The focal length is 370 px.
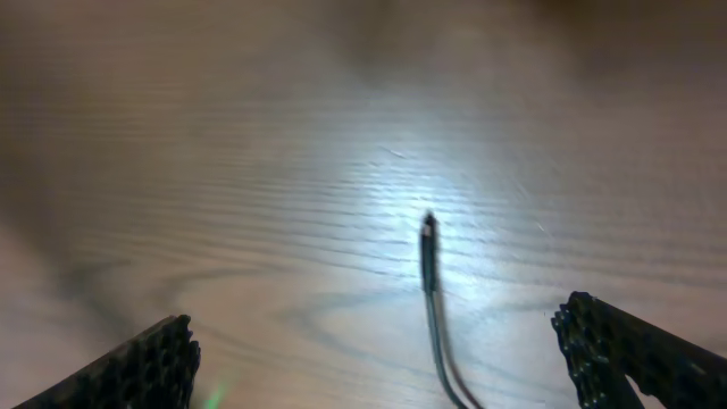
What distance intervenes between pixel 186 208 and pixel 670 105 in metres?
0.250

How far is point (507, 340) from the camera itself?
211mm

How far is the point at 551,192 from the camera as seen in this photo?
16.9 cm

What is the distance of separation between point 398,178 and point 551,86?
3.07 inches

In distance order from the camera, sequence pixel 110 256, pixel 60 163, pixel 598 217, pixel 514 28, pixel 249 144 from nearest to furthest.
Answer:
pixel 514 28
pixel 598 217
pixel 249 144
pixel 60 163
pixel 110 256

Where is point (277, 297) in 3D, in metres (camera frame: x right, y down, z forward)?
(-0.054, 0.062, 0.243)

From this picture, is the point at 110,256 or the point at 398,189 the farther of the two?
the point at 110,256

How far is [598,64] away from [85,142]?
0.279 metres

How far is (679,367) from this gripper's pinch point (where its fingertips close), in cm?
6.4

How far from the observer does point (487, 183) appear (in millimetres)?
175

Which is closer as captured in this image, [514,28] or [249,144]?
[514,28]

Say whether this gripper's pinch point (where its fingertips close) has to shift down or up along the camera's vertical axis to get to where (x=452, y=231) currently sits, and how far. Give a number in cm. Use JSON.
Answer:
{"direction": "up", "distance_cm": 2.0}

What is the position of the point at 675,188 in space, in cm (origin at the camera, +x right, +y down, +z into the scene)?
(13.4, -0.6, 15.5)

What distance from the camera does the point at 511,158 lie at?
0.549ft

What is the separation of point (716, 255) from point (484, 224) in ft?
0.326

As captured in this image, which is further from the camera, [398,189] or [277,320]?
[277,320]

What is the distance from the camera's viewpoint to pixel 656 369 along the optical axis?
6.5 cm

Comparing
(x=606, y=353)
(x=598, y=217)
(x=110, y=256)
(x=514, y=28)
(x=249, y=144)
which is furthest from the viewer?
(x=110, y=256)

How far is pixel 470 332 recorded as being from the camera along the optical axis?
0.215 m

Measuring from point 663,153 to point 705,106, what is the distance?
2.1 cm

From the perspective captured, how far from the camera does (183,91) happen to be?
0.195 metres

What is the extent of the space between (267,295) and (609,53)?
223 mm

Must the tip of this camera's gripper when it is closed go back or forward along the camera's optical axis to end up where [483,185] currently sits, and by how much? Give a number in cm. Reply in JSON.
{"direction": "forward", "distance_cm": 8.1}

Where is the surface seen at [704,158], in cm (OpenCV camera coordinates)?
(14.0, -1.8, 14.8)

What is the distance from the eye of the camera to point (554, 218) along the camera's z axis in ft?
0.571

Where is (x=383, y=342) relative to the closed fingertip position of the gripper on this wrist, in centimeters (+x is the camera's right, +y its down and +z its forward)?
(1.5, 5.5, 14.1)

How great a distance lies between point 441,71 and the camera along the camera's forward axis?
0.523 feet
